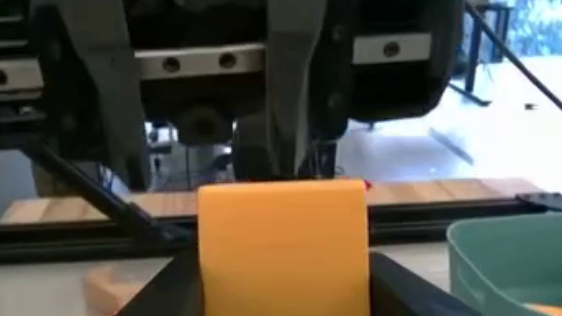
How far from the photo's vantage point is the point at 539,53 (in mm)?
4511

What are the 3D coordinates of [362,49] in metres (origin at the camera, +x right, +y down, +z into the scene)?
(0.029, -0.039, 0.198)

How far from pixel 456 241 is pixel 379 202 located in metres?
0.21

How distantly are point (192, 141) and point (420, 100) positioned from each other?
8.8 centimetres

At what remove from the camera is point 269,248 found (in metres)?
0.09

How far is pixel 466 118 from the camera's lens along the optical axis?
3.98 meters

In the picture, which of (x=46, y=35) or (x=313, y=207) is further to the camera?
(x=46, y=35)

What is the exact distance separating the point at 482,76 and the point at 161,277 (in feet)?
16.02

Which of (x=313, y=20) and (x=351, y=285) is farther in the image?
(x=313, y=20)

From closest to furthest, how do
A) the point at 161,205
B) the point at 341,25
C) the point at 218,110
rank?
1. the point at 341,25
2. the point at 218,110
3. the point at 161,205

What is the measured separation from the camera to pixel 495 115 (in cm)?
406.7

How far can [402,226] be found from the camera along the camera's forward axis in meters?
0.63

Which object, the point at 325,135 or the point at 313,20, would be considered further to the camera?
the point at 325,135

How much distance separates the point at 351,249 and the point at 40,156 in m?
0.49

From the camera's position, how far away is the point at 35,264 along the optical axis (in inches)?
22.35

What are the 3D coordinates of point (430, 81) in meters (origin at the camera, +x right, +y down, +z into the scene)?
(0.056, -0.029, 0.208)

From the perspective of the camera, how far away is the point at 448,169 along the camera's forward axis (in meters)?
3.04

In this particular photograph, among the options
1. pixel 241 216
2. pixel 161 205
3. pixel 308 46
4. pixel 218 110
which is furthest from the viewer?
pixel 161 205

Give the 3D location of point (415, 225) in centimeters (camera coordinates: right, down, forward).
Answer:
(15.7, 8.0, 63.6)

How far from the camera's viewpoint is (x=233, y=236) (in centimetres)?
9.1

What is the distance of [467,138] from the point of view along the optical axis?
3576 mm

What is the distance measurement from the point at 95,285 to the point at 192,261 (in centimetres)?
43.6

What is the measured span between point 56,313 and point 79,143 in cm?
37.3
